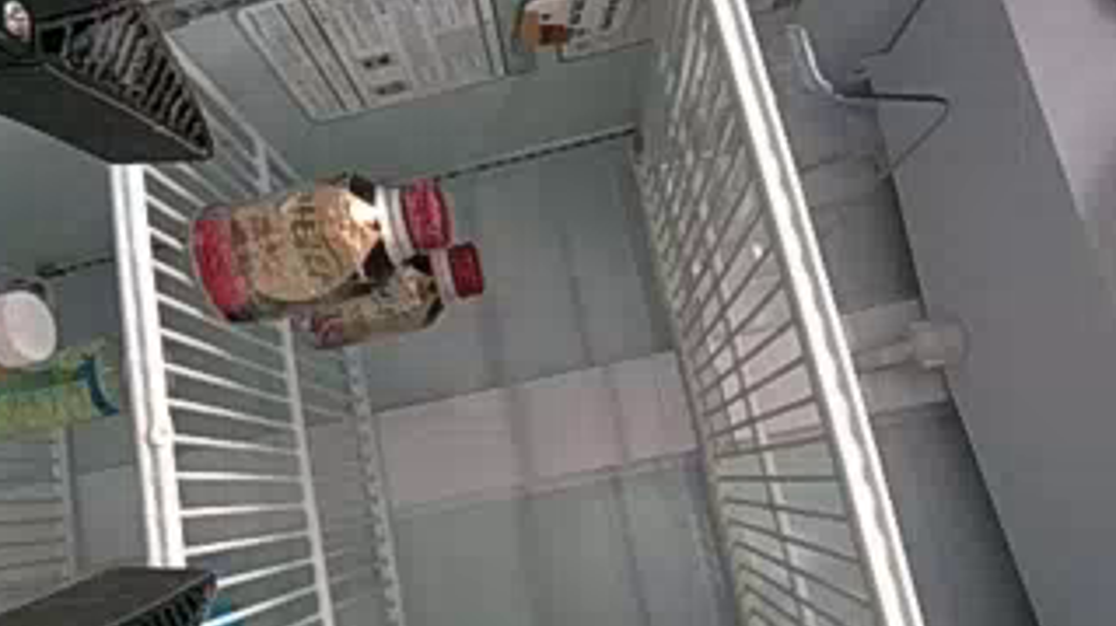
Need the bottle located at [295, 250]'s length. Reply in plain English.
Roughly 13.2 cm.
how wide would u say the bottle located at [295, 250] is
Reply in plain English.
It measures about 6.0 cm.
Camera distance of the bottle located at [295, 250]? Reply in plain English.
Looks like 37.9 cm.
